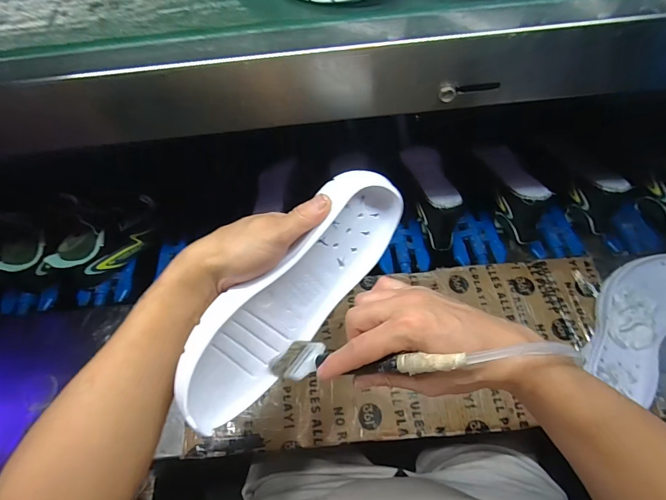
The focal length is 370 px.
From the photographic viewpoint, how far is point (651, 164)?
0.70 metres

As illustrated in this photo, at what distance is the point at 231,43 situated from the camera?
13.40 inches

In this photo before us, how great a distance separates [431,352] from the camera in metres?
0.25

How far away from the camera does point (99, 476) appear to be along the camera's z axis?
0.859 ft

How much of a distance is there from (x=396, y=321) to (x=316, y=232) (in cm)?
11.1

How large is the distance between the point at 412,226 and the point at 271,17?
0.47 meters

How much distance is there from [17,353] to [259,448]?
1.619 ft

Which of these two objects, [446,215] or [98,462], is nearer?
[98,462]

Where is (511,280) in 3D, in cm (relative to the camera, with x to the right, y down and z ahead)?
(30.0, 5.1, 61.7)

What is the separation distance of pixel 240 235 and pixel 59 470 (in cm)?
20.4

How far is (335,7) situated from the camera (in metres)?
0.35

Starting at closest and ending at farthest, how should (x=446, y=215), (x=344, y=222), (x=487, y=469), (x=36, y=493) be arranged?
(x=36, y=493), (x=344, y=222), (x=487, y=469), (x=446, y=215)

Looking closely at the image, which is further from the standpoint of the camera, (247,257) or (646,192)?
(646,192)

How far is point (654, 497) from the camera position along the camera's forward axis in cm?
26.2

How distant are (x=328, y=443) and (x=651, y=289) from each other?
0.56 metres

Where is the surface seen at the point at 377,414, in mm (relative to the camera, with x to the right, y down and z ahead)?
(64, 232, 518)

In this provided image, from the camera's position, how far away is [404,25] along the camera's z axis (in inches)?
13.23

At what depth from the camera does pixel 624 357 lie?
53.4 cm

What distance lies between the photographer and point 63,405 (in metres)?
0.27

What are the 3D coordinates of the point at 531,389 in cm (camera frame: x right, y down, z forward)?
(13.9, 9.8, 25.8)

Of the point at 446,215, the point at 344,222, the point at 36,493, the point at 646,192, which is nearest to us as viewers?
the point at 36,493

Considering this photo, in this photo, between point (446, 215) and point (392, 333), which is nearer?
point (392, 333)

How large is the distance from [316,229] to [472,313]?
147 mm
